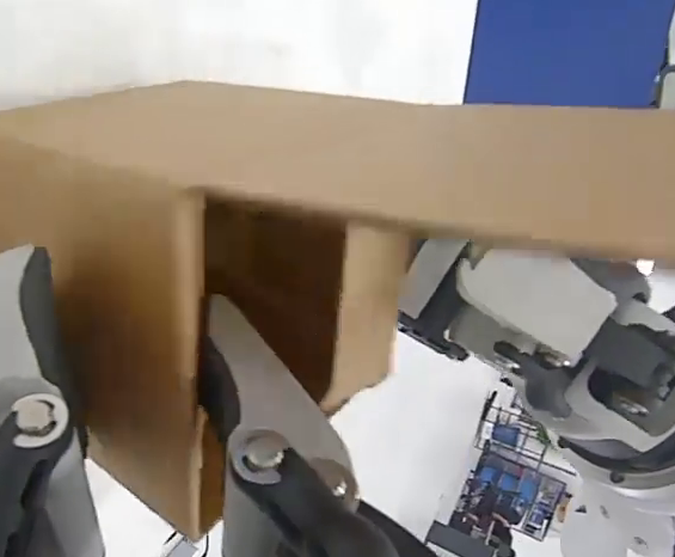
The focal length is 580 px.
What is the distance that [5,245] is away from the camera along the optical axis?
122 millimetres

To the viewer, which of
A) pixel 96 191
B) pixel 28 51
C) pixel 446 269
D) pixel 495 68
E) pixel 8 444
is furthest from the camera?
pixel 495 68

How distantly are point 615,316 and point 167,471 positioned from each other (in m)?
0.13

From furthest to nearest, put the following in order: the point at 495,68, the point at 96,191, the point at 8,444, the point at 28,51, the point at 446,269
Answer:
the point at 495,68 > the point at 446,269 > the point at 28,51 > the point at 96,191 > the point at 8,444

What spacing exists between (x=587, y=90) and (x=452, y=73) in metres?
0.64

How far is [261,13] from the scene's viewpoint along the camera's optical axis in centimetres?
22.3

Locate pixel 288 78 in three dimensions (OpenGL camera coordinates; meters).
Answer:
(-0.021, 0.087, -0.255)

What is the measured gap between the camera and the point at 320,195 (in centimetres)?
9.3

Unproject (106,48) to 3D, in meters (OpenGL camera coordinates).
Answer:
(-0.065, 0.067, -0.156)

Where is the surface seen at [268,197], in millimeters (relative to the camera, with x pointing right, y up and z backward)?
(-11, 13, -92)

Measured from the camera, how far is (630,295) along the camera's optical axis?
0.623 ft

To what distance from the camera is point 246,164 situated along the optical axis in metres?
0.10

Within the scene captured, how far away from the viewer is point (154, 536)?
253mm

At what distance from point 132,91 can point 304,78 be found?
4.60 inches

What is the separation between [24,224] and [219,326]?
0.163ft

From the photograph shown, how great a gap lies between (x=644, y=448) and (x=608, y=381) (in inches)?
1.32

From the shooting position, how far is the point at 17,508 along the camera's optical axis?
0.07 m

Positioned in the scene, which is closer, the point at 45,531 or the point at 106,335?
the point at 45,531

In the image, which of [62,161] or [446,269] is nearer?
[62,161]

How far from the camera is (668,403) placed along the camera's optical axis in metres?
0.20

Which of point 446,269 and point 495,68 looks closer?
point 446,269

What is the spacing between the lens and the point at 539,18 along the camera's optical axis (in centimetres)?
96.3

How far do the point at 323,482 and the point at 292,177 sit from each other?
0.05m
